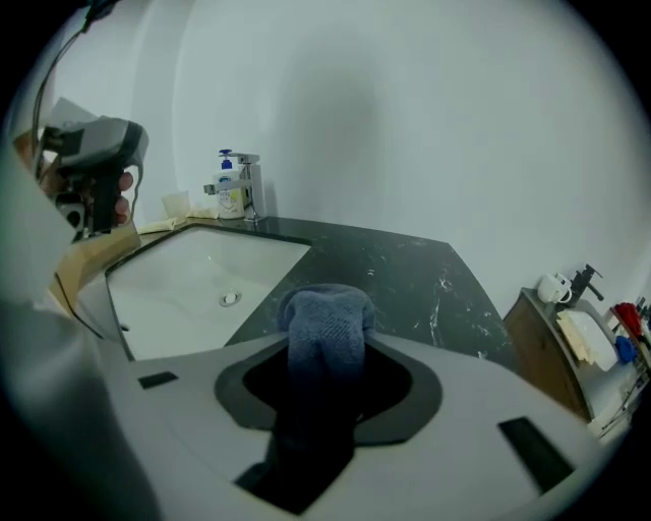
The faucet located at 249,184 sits 33.4 centimeters from the camera.
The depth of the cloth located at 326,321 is 8.1 centimeters.
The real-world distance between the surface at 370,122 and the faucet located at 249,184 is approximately 31.3 centimeters.
